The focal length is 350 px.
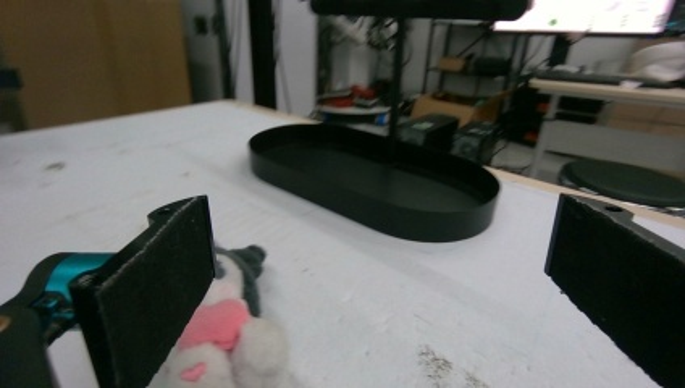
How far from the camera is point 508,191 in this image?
392mm

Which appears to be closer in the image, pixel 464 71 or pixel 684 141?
pixel 684 141

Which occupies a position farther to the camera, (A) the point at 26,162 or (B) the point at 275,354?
(A) the point at 26,162

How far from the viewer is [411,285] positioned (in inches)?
9.67

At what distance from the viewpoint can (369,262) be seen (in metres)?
0.268

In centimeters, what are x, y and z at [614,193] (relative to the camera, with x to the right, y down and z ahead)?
(69.8, -0.5, 88.7)

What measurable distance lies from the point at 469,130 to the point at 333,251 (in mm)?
1966

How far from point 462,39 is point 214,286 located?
325.2 centimetres

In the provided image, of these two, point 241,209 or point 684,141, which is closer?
point 241,209

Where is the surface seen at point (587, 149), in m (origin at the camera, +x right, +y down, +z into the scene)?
(1.176, -0.217, 1.662)

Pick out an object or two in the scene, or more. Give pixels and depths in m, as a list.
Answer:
- toy (228,320): 0.142 m

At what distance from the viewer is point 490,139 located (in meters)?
2.037

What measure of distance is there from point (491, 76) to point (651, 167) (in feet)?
4.374

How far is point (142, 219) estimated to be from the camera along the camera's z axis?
308 mm

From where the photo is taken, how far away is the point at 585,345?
0.669 ft

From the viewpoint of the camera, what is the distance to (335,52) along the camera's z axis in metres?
3.025

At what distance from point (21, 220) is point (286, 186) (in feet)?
0.753

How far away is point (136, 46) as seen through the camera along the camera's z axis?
1.697 m
